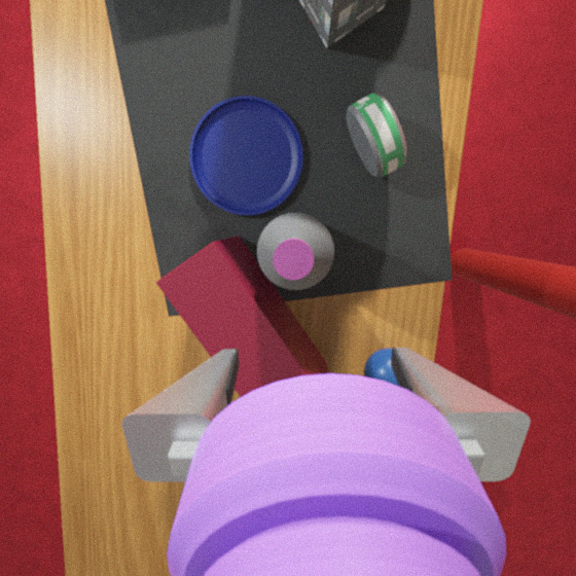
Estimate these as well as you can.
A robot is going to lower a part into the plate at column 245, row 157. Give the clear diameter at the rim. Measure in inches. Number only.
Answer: 5.3
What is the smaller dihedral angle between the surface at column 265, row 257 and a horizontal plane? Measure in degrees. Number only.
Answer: 63
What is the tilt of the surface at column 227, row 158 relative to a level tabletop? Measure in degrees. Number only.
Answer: 0
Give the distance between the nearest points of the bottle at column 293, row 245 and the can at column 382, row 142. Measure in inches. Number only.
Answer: 3.3
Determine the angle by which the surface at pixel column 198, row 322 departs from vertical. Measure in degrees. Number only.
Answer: 90
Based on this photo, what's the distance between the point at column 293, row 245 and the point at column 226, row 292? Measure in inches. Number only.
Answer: 4.5
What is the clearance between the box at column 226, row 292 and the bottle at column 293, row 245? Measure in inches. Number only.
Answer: 1.0
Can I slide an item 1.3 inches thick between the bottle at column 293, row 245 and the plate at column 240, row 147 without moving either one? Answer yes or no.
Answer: No
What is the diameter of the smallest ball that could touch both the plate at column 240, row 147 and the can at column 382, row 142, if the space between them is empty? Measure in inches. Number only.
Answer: 2.3
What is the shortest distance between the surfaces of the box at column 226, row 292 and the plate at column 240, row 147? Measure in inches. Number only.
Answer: 1.1
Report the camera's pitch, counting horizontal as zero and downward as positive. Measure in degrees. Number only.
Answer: 79
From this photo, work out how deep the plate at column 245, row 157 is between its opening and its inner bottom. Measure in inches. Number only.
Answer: 0.3
